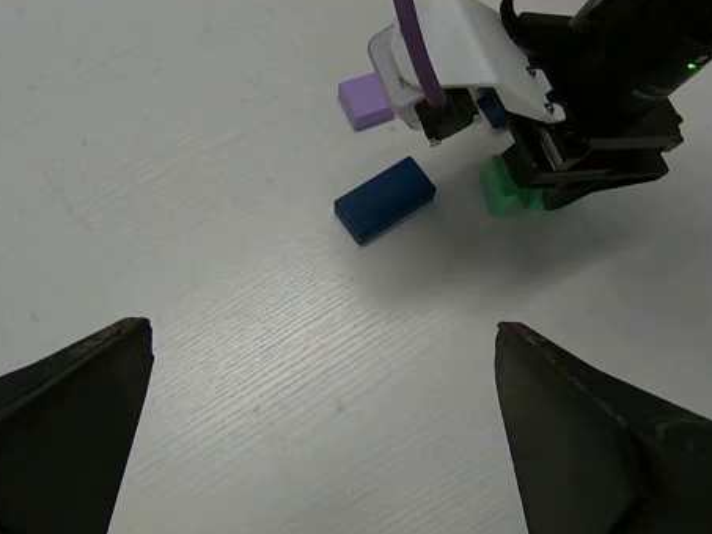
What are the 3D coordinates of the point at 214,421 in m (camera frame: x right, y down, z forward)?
(-0.081, 0.089, 0.351)

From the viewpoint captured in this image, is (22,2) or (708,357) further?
(22,2)

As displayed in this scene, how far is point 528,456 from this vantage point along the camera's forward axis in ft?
0.40

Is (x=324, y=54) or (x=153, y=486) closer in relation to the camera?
(x=153, y=486)

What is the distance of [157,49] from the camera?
16.96 inches

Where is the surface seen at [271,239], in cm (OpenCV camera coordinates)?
(-5.4, -1.7, 38.9)

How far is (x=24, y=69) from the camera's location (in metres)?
0.42

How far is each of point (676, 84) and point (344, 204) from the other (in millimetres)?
191

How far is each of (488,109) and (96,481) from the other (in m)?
0.23

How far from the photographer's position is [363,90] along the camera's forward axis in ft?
1.35

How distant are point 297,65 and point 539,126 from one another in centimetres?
21.3

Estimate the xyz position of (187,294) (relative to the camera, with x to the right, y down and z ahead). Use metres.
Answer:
(-0.103, 0.017, 0.375)

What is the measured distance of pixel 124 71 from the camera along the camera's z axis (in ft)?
1.39

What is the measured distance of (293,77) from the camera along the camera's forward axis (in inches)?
16.90

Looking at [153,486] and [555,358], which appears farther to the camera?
[153,486]

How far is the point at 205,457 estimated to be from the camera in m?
0.34

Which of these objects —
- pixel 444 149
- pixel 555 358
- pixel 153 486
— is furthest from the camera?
pixel 444 149

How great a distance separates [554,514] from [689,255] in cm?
35.0

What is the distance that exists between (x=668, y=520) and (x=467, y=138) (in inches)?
14.61

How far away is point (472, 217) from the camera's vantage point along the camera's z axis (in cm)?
40.2

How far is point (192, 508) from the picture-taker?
33.6 centimetres

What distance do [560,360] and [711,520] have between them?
53 millimetres

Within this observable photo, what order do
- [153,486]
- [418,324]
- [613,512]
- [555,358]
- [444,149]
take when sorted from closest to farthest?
[613,512] → [555,358] → [153,486] → [418,324] → [444,149]
